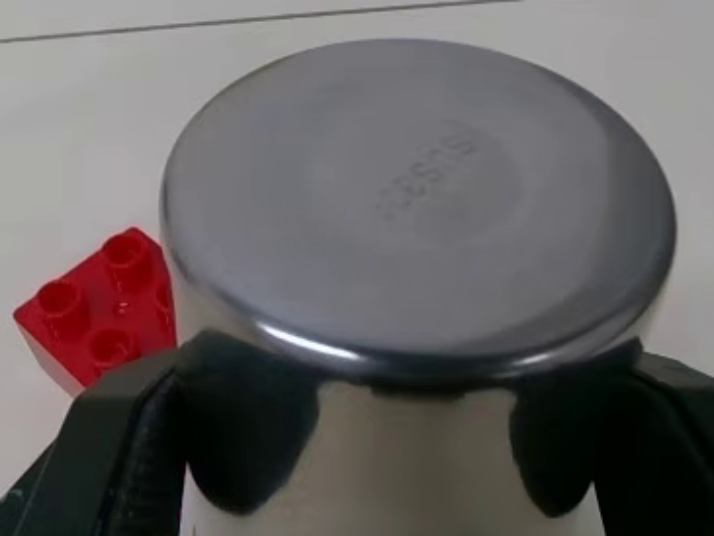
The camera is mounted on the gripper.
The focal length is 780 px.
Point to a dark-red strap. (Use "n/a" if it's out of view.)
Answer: n/a
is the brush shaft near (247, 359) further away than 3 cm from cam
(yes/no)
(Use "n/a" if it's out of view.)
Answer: n/a
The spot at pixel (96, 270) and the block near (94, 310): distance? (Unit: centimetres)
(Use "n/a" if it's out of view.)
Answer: 0.9 cm
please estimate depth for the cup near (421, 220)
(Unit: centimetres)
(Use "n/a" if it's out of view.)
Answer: 7.6 cm
